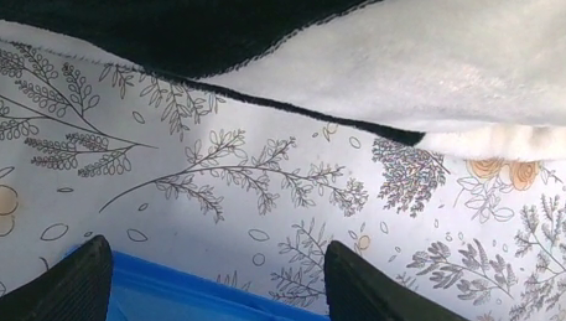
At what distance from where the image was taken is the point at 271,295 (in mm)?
239

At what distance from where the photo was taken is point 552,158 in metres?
0.321

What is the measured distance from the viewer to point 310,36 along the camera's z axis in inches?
4.75

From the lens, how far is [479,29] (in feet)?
0.358

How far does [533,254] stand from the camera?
14.27 inches

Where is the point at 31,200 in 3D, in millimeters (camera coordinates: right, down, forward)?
(-85, 13, 171)

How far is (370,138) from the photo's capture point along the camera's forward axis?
257 mm

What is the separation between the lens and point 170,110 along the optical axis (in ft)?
0.639

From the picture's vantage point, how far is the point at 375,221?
0.886 ft

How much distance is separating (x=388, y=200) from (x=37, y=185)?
0.168 metres

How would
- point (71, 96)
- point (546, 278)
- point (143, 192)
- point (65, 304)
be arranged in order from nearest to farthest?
point (65, 304), point (71, 96), point (143, 192), point (546, 278)

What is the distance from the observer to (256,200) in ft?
0.741

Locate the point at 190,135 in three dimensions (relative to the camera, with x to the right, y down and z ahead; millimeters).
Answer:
(-36, -9, 202)

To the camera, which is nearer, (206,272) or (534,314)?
(206,272)

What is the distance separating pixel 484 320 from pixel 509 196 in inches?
3.19

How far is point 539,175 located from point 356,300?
27.0 centimetres

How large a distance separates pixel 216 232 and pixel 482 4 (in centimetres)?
14.5

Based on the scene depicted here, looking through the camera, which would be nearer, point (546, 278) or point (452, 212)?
point (452, 212)

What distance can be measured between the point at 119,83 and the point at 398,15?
0.109 meters

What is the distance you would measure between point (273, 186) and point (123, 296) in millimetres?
88

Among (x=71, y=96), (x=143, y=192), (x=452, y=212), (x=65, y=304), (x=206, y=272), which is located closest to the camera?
(x=65, y=304)

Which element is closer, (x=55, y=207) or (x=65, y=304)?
(x=65, y=304)

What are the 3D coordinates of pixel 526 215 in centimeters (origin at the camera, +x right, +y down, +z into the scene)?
(15.2, 3.5, 34.9)
